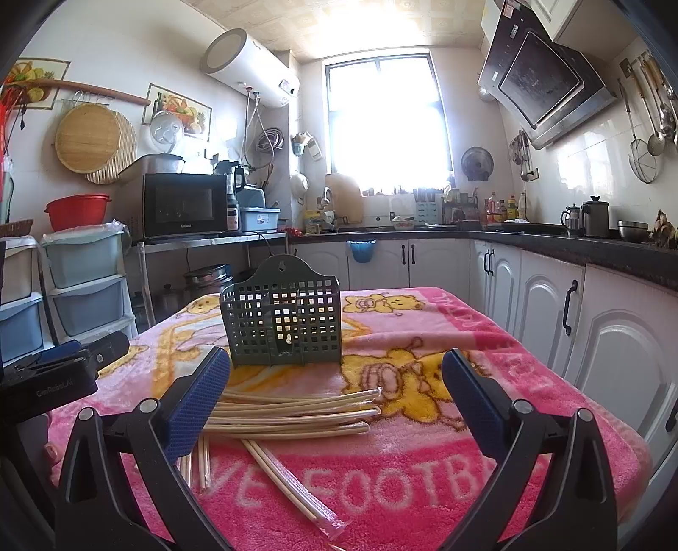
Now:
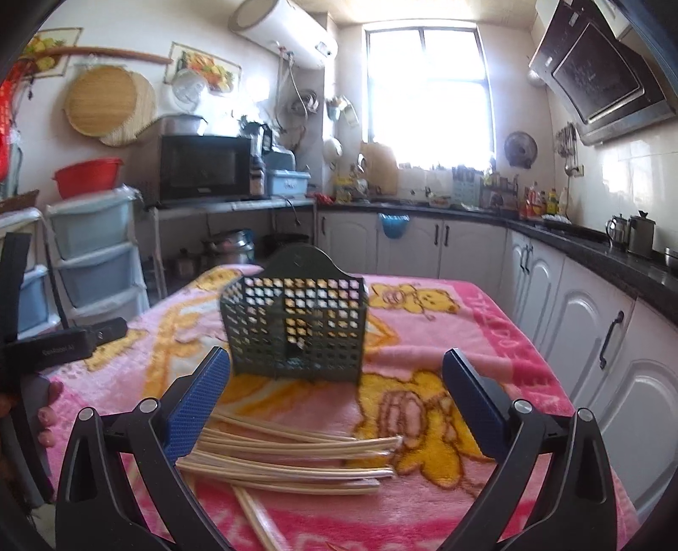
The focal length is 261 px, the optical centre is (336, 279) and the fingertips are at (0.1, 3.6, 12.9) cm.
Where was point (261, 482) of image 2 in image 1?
[268, 433]
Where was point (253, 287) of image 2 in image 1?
[244, 293]
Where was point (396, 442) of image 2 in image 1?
[377, 394]
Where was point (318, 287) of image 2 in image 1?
[299, 289]
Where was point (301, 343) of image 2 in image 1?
[289, 338]
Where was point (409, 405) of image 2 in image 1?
[386, 372]
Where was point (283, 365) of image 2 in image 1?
[276, 355]
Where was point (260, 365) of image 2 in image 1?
[256, 356]
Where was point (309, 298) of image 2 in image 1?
[293, 298]
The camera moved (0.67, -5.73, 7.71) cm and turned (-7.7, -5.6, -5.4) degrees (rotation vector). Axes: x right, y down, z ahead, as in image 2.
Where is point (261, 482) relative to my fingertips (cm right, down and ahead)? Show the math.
Match in image 1: (268, 433)
Lens distortion: too large to triangulate
Estimated depth ≈ 16.3 cm
Right of the camera ≈ -6.4 cm
Down from the camera ≈ 17.2 cm
Offset = (right, down, depth) − fingertips = (-6.4, 17.2, 16.3) − (0.1, 3.6, 12.9) = (-6.5, 13.6, 3.4) cm
Would the fingertips close on that exact spot? no
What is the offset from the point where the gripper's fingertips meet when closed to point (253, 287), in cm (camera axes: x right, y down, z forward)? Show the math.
Match in image 1: (244, 293)
Lens distortion: small
Corrected for the turn = (244, 293) rotated by (7.7, 5.6, 5.4) degrees = (272, 251)
Shift in y = 251 − 287 = -36 px
Pixels from centre = 251 − 279 = -28 px
Depth = (focal length × move down − pixels from centre × move ahead) / shift = (261 × (-5.73) − (-28) × 7.71) / (-36) = (-1495.53 − (-215.88)) / (-36) = -1279.65 / (-36) = 35.5 cm
Right of the camera ≈ -11.7 cm
Down from the camera ≈ 1.1 cm
Offset = (right, down, depth) − fingertips = (-11.7, 1.1, 35.5) − (0.1, 3.6, 12.9) = (-11.8, -2.5, 22.6) cm
Would the fingertips close on that exact spot? no
